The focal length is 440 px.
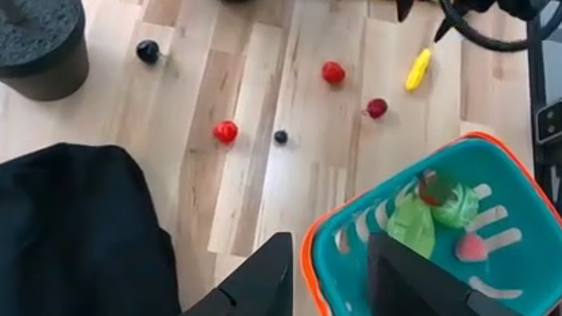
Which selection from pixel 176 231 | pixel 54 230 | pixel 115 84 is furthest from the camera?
pixel 115 84

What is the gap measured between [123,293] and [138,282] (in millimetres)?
15

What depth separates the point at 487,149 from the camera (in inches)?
15.96

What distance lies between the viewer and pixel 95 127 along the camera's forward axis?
46.6 centimetres

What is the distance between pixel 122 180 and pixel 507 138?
1.448ft

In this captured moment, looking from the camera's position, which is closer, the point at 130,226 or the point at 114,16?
the point at 130,226

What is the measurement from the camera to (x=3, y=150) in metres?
0.446

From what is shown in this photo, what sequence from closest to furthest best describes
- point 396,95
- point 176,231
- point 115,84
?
1. point 176,231
2. point 115,84
3. point 396,95

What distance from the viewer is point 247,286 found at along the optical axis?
74mm

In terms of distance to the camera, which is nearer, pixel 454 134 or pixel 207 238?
pixel 207 238

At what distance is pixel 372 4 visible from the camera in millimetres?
568

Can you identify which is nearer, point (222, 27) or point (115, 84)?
point (115, 84)

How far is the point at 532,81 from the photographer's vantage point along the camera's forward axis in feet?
1.823

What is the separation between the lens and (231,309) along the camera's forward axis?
0.066m

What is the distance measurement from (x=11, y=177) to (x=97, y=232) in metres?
0.091

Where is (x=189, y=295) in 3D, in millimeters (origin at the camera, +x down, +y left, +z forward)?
(132, 88, 419)

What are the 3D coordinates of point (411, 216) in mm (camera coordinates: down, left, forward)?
(59, -130, 428)

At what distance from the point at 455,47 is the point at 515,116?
0.377 feet

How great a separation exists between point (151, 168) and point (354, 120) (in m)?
0.230

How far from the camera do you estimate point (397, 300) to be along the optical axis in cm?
8.1

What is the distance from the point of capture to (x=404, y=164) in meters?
0.495

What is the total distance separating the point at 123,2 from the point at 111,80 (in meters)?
0.104

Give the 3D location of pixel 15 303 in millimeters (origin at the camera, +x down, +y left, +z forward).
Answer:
(120, 219, 362)
